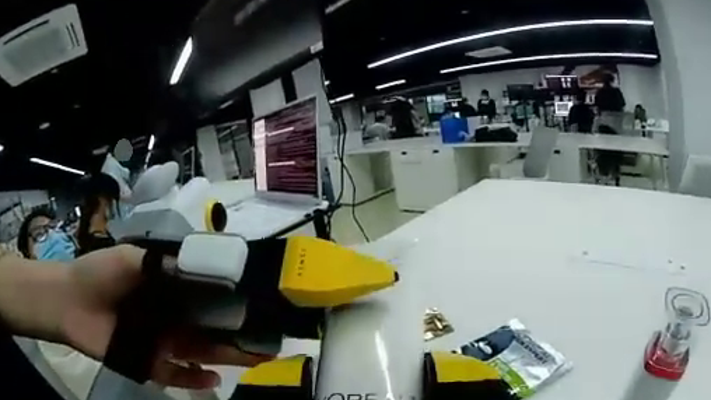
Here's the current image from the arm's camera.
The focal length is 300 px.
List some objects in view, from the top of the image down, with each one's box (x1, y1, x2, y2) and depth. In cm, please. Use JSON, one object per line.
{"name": "laptop", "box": [225, 97, 325, 239], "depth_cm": 70.6}
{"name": "white office chair", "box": [523, 126, 560, 179], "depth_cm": 188.5}
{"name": "small gold packet", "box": [424, 308, 453, 341], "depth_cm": 40.8}
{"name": "silver green snack packet", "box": [458, 319, 572, 399], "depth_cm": 28.7}

